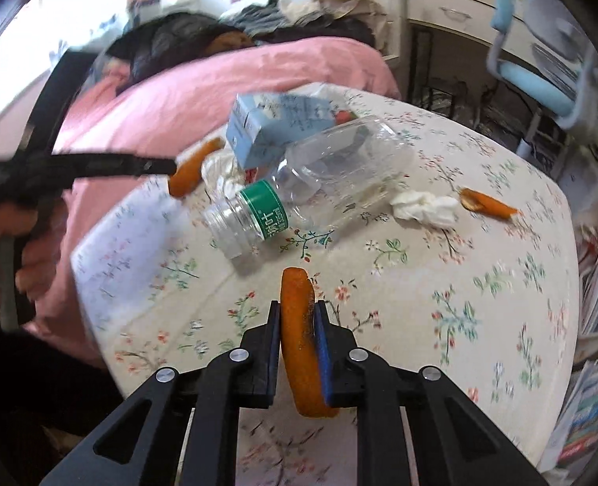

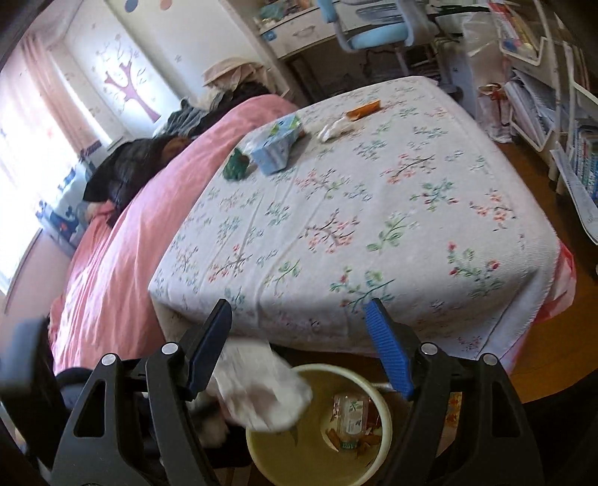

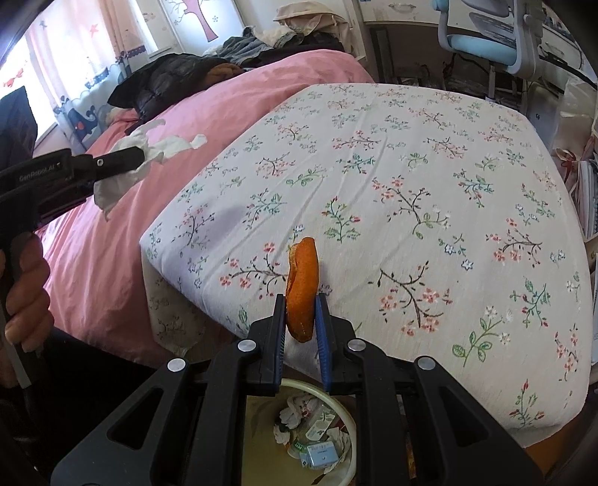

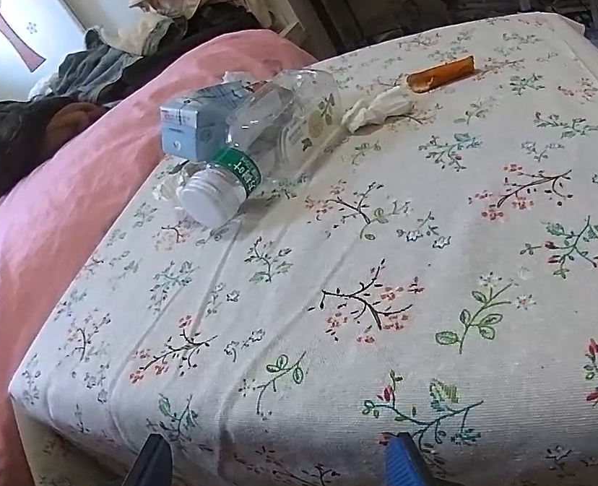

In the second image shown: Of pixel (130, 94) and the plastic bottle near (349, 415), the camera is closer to the plastic bottle near (349, 415).
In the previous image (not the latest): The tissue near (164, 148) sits 155 millimeters from the camera.
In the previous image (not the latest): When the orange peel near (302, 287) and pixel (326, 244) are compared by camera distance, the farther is pixel (326, 244).
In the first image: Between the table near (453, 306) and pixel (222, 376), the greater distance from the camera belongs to the table near (453, 306).
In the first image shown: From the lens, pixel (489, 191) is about 201 millimeters away.
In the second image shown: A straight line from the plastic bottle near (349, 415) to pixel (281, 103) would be 980 millimeters long.
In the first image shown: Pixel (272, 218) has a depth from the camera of 153 millimeters.
